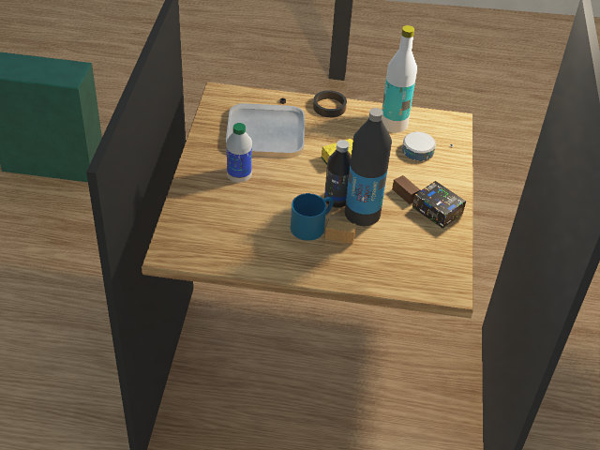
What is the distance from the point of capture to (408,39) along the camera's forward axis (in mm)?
2266

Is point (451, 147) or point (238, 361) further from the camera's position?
point (238, 361)

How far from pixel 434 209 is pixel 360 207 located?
184 mm

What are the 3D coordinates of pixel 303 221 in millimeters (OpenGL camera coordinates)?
(8, 8, -2101)

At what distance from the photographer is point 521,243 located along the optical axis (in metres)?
2.615

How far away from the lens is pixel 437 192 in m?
2.218

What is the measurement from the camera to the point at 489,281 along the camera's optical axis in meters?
3.317

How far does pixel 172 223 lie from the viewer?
2.161m

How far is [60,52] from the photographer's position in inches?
165.71

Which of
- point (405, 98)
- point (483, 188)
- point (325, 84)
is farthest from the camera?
point (325, 84)

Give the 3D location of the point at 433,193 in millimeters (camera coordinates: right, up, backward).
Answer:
(326, 77, -2215)

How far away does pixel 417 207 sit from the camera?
2225 mm

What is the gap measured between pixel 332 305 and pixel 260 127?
0.970 metres

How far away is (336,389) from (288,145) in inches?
37.22

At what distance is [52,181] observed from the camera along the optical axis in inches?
141.13

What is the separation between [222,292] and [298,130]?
0.970m

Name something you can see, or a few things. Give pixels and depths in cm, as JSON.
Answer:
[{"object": "bottle", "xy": [399, 84], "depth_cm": 233.5}]
